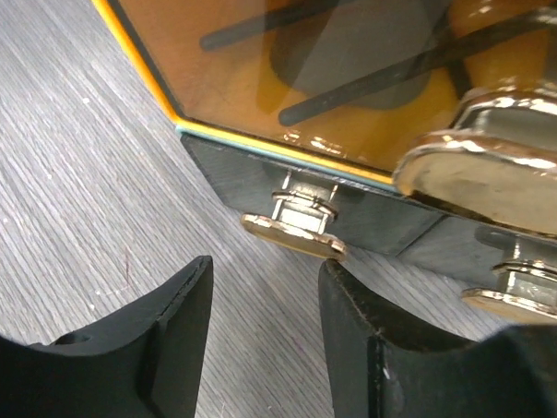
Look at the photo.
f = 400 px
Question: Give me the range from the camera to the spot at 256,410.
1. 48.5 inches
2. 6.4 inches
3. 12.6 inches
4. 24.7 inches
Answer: 2.

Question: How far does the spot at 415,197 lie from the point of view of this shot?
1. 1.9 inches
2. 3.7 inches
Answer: 2.

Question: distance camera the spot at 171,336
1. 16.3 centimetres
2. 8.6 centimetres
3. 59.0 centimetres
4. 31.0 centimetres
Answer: 2.

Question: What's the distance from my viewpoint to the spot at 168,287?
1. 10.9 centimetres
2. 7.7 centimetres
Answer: 1.

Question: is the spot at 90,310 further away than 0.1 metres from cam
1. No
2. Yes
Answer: 2.

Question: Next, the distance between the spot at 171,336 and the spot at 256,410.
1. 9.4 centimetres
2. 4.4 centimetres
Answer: 1.

